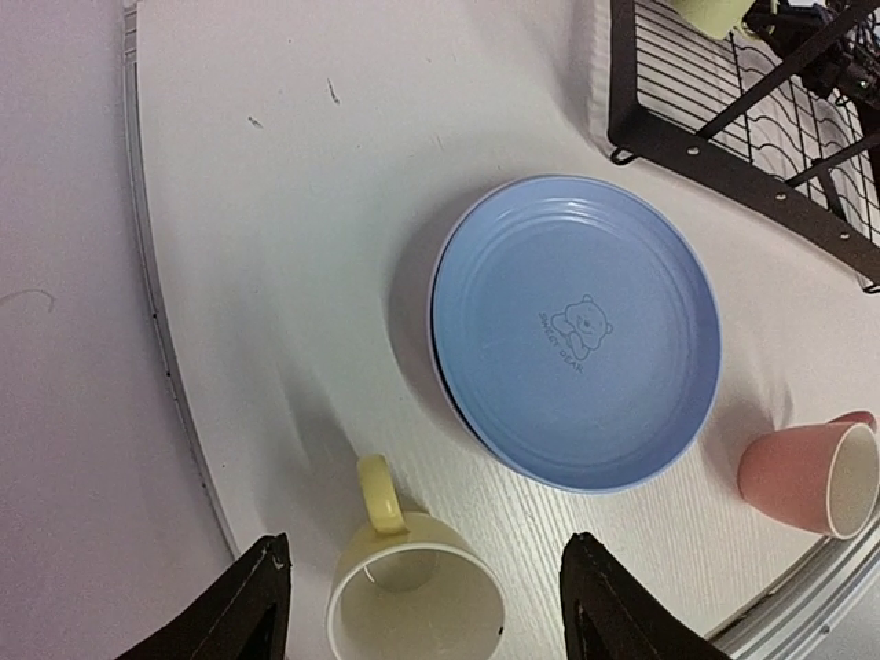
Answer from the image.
**Seen from the wrist camera, should the robot steer its gripper left or right to retreat from the pink mug?**
left

**As the camera sees it, are both 'the gripper isn't left of the pink mug' and 'the pink mug isn't right of the gripper' true?**
no

